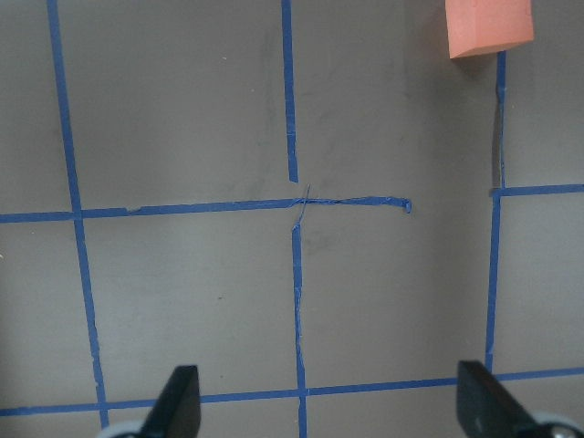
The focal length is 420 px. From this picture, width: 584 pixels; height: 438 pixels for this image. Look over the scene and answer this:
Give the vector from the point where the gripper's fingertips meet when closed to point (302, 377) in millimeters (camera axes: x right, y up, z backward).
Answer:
(-1, -137, -366)

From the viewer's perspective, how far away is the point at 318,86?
0.46m

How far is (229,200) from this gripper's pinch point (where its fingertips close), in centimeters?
34.0

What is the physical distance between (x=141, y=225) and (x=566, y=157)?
1.626 ft

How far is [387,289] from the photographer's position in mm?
510

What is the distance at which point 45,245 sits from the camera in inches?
18.83

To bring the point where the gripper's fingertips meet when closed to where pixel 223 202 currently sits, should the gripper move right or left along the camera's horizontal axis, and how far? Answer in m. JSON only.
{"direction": "left", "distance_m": 0.092}

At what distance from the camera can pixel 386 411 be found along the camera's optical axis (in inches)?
21.30

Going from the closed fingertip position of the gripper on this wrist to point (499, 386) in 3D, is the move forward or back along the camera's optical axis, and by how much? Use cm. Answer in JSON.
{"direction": "back", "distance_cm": 3.5}

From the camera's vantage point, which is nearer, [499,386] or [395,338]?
[499,386]

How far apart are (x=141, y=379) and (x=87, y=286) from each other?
0.429 ft

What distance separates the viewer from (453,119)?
0.48m

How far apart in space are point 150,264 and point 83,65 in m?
0.23

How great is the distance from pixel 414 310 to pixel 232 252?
0.23 metres

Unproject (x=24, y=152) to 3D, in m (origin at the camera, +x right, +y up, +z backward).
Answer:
(-0.292, 0.074, -0.458)

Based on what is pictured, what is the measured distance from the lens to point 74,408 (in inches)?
20.38

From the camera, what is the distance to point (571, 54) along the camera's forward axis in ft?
1.54

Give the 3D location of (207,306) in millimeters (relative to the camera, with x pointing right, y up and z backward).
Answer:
(-102, -102, -502)

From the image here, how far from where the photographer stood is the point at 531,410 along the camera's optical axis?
1.809ft

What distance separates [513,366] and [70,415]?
0.56 metres

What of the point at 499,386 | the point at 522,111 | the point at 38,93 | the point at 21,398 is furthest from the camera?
the point at 21,398

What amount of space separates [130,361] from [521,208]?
0.50 meters

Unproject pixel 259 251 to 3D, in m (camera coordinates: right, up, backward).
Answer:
(-0.039, -0.036, -0.493)

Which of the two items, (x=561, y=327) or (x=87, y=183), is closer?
(x=87, y=183)

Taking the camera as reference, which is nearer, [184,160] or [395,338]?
[184,160]

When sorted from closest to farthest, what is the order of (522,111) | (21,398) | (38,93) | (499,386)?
(499,386), (38,93), (522,111), (21,398)

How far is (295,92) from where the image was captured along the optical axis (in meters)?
0.46
